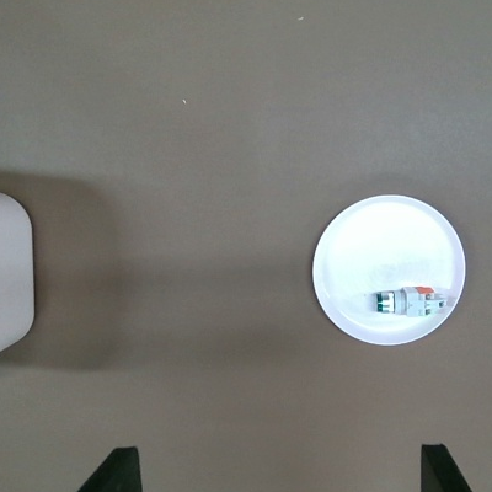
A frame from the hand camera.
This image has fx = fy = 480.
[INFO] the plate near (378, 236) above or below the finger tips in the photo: above
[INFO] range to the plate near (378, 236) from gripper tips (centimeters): 44.1
